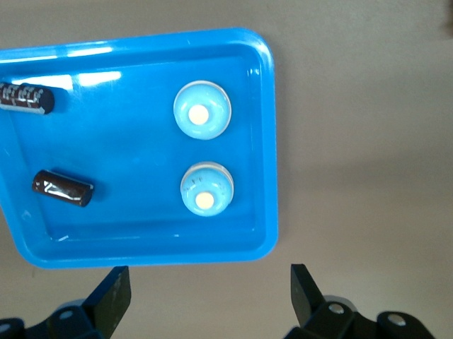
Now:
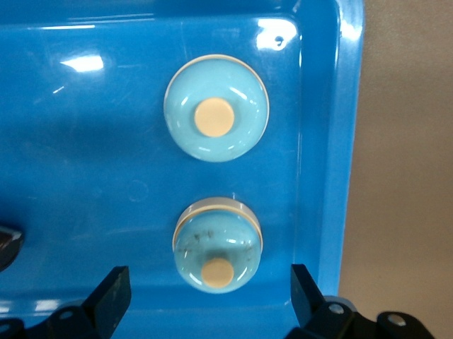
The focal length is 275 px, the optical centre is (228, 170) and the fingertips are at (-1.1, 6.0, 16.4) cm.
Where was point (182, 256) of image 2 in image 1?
[186, 192]
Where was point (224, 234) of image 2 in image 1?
[208, 179]
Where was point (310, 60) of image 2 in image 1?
[252, 82]
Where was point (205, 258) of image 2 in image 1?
[198, 193]
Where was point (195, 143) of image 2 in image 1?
[190, 128]
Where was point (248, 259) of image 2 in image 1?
[222, 193]
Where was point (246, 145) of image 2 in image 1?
[218, 129]
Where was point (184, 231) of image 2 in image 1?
[187, 179]
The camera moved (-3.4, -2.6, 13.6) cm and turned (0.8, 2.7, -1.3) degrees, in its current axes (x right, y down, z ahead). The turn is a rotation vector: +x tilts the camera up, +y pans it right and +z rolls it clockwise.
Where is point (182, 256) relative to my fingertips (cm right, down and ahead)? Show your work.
In image 1: (186, 192)
Lens distortion: small
Without the rotation = (186, 192) rotated by (-0.8, -2.7, 1.3) degrees = (172, 195)
Parallax in y = 195 − 256 = -61 px
Pixels from centre = 195 − 170 = 25 px
Depth = (focal length × move down − pixels from centre × move ahead) / parallax = (275 × (-2.6) − 25 × 13.6) / (-61) = (-715 − 340) / (-61) = -1055 / (-61) = 17.3 cm
Right of the camera = (x − centre x) × depth / focal length = (182 − 228) × 17.3 / 275 = -2.9 cm
Down from the camera = (y − centre y) × depth / focal length = (256 − 170) × 17.3 / 275 = 5.4 cm
Offset = (right, down, depth) − fingertips = (-2.9, 5.4, 17.3) − (-1.1, 6.0, 16.4) = (-1.8, -0.6, 0.9) cm
If I closed now, would that point be between the fingertips? maybe
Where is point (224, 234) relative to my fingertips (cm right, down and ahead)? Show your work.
In image 1: (208, 179)
Lens distortion: small
Without the rotation = (208, 179) rotated by (-0.8, -2.7, 1.3) degrees = (195, 182)
Parallax in y = 182 − 234 = -52 px
Pixels from centre = 182 − 170 = 12 px
Depth = (focal length × move down − pixels from centre × move ahead) / parallax = (275 × (-2.6) − 12 × 13.6) / (-52) = (-715 − 163.2) / (-52) = -878.2 / (-52) = 16.9 cm
Right of the camera = (x − centre x) × depth / focal length = (224 − 228) × 16.9 / 275 = -0.2 cm
Down from the camera = (y − centre y) × depth / focal length = (234 − 170) × 16.9 / 275 = 3.9 cm
Offset = (right, down, depth) − fingertips = (-0.2, 3.9, 16.9) − (-1.1, 6.0, 16.4) = (0.9, -2.1, 0.5) cm
If I closed now, would that point be between the fingertips? no
